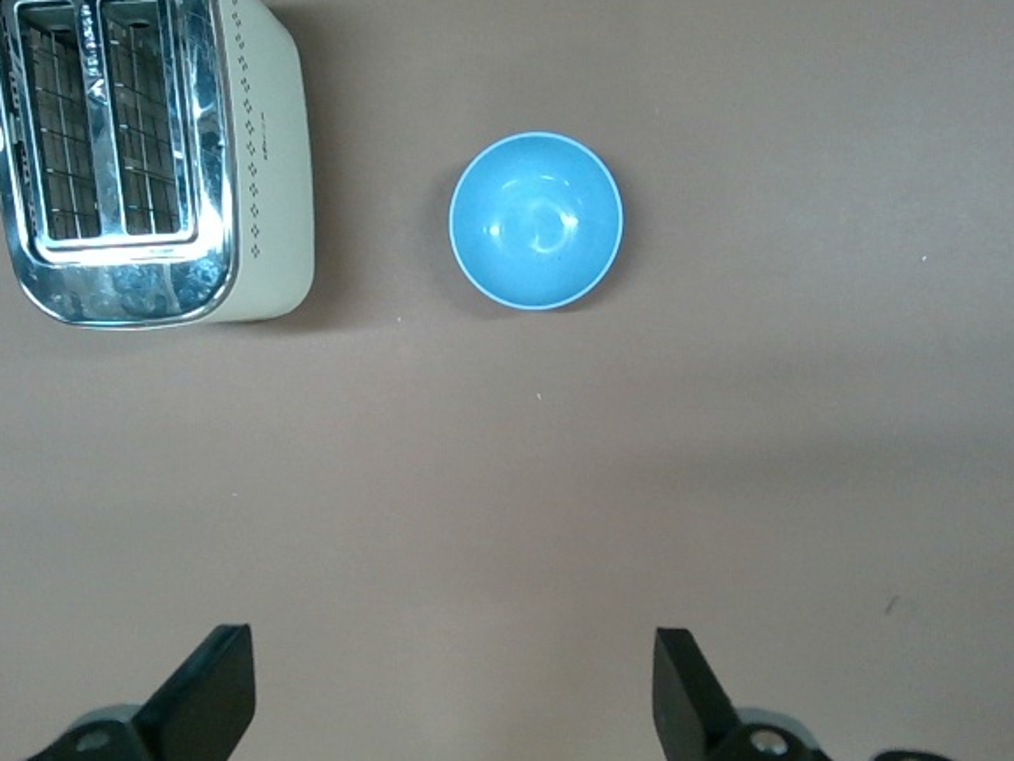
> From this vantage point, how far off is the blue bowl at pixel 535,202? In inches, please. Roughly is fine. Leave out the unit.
22
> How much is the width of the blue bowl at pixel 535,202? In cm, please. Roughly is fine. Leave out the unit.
14
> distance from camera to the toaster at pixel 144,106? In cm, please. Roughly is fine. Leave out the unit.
44
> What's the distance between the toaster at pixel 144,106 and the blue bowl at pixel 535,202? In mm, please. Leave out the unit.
289
